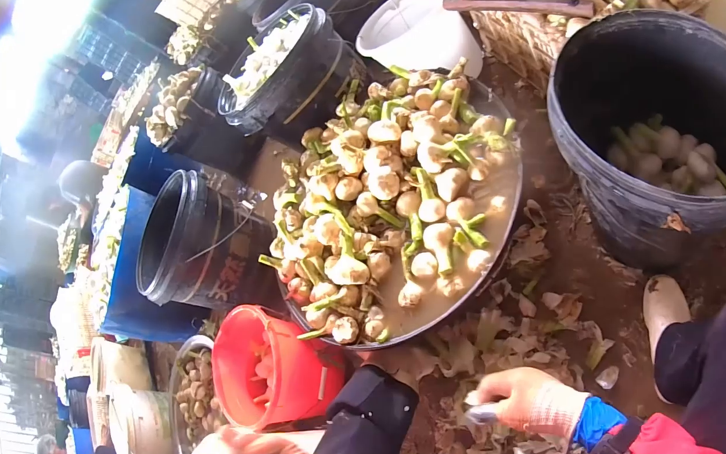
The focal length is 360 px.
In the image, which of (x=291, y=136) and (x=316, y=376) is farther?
(x=291, y=136)

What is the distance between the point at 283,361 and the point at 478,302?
0.433 meters

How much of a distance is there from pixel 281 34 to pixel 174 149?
0.697 meters

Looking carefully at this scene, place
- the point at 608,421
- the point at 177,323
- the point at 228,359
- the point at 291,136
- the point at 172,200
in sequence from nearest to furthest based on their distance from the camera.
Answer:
the point at 608,421
the point at 228,359
the point at 291,136
the point at 172,200
the point at 177,323

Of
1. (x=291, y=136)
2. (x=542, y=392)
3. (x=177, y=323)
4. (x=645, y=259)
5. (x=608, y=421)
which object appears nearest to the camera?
(x=608, y=421)

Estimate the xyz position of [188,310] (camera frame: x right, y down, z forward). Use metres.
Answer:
(-0.697, 0.291, 1.264)

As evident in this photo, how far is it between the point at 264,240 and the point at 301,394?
0.484m

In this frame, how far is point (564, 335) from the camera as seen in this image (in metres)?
0.556

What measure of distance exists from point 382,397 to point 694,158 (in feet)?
2.088

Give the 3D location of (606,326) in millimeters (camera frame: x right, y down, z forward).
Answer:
(433, 175, 523)

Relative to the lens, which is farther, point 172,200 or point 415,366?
point 172,200

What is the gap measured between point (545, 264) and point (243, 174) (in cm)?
134.1

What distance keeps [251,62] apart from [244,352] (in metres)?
0.732

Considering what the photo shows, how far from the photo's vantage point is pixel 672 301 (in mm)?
432

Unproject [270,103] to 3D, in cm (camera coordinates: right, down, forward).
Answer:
(-22.8, -28.8, 79.5)

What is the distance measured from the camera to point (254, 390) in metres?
0.829

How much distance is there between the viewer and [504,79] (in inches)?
34.15

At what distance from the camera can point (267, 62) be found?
2.897 feet

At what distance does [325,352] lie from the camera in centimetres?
79.4

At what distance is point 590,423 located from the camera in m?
0.255

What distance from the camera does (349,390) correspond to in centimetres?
56.3

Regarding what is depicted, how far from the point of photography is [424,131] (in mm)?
630

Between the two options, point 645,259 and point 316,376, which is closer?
point 645,259
